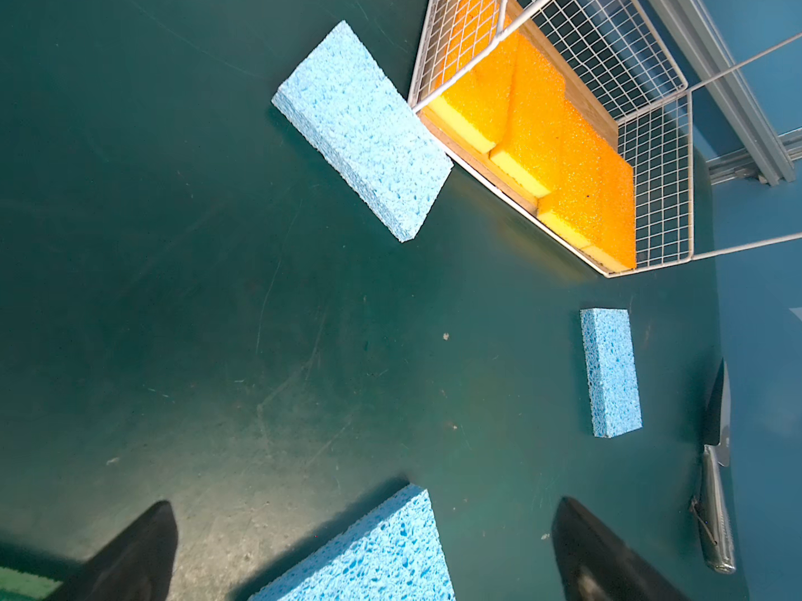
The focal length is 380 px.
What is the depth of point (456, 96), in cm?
26.3
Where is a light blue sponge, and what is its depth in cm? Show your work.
Pixel: (339, 99)
Edge pixels: (305, 58), (434, 198)
Size in pixels = sqrt((434 - 305)**2 + (198 - 58)**2) = 190 px
Physical size ~ 11.5 cm
Depth = focal length * physical size / size in pixels = 380 * 11.5 / 190 = 23.0 cm
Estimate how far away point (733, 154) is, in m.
0.637
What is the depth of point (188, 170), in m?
0.191
